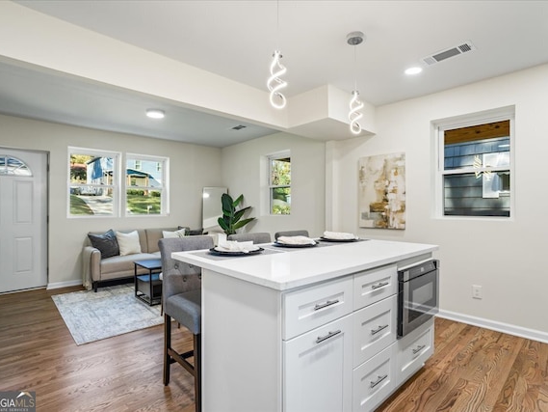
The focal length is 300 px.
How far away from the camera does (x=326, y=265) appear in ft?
5.12

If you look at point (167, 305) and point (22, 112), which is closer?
point (167, 305)

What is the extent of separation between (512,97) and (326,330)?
120 inches

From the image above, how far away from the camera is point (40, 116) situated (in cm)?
445

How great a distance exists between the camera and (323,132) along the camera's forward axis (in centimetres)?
391

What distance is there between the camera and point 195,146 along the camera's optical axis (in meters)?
6.28

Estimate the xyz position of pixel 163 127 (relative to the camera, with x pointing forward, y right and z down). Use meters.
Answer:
(5.02, -1.81, -1.28)

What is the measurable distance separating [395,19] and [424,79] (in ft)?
3.86

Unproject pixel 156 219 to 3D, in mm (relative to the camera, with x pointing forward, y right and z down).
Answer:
(5842, -2229, 257)

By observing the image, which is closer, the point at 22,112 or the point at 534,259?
the point at 534,259

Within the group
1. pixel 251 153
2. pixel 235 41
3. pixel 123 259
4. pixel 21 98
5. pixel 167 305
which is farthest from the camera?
pixel 251 153

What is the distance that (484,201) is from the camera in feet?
10.6

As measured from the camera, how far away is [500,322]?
3.00 m

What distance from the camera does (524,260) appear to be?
2853 mm

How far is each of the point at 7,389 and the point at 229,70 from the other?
306 cm

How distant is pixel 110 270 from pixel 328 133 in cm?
377

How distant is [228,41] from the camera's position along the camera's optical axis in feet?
8.12

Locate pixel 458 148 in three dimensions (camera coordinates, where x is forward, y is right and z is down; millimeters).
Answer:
(3442, 2135, -666)

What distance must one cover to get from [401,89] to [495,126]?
3.49 feet

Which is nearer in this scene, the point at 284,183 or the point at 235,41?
the point at 235,41

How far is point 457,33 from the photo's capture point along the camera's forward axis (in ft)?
7.55

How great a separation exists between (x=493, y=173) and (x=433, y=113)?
91 cm

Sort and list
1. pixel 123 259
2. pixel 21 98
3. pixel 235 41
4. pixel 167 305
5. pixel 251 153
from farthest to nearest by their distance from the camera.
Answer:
1. pixel 251 153
2. pixel 123 259
3. pixel 21 98
4. pixel 235 41
5. pixel 167 305
